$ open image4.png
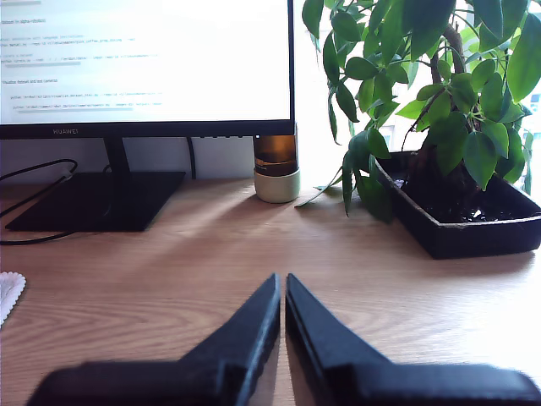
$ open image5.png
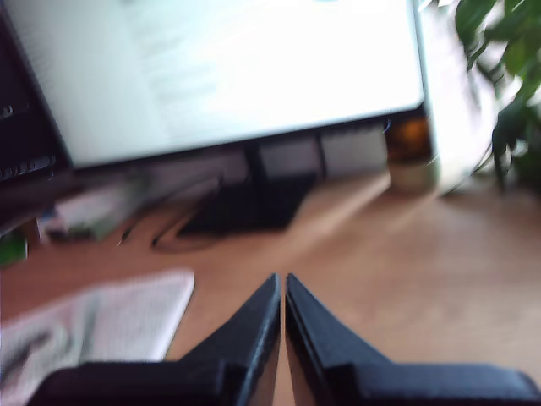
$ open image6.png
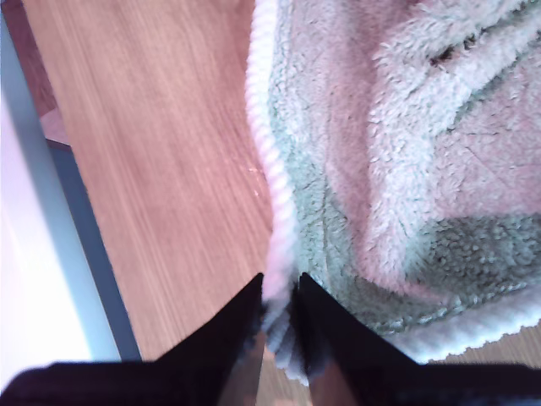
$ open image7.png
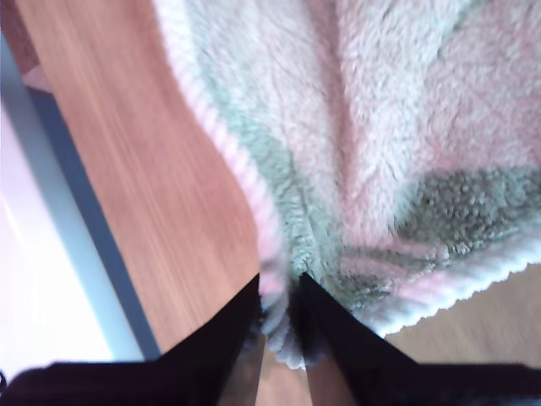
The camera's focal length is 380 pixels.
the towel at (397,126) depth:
14.7 cm
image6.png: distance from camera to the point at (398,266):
14.1 cm
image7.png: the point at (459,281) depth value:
14.0 cm
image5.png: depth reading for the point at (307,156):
61.8 cm
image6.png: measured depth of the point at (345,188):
15.1 cm
